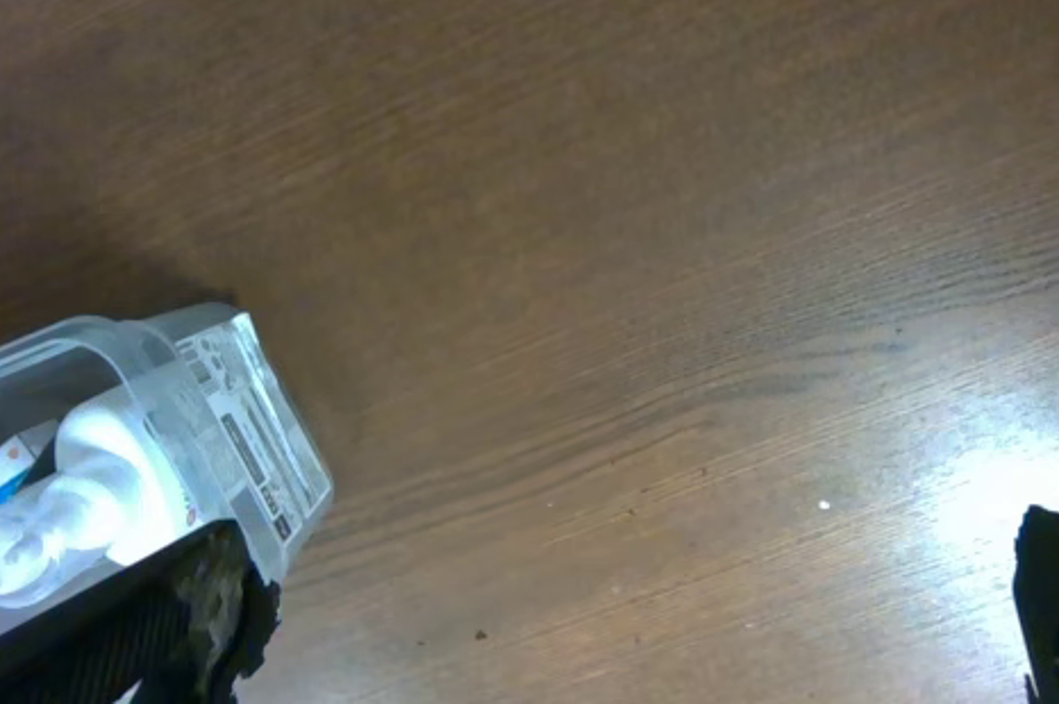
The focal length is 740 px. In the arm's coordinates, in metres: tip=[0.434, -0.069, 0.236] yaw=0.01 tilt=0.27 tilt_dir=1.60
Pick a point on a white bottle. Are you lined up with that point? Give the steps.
White bottle: at (107, 509)
Going straight down, the gripper lands at: (609, 282)
Gap right in the picture: about -0.167 m
Gap up in the picture: about -0.062 m
Picture right, in the arm's axes = (cos(yaw), sin(yaw)) = (cos(0.01), sin(0.01)) = (1.000, 0.010)
Picture up, in the arm's axes = (-sin(yaw), cos(yaw)) = (-0.010, 1.000)
Move = gap right * picture right + gap up * picture up = -0.167 * (1.000, 0.010) + (-0.062) * (-0.010, 1.000) = (-0.166, -0.064) m
Target = tip + move = (0.434, -0.069) + (-0.166, -0.064) = (0.268, -0.133) m
Length of the move = sqrt((-0.166)^2 + (-0.064)^2) = 0.178 m
Lined up (within 0.02 m)? 0.178 >= 0.02, so no
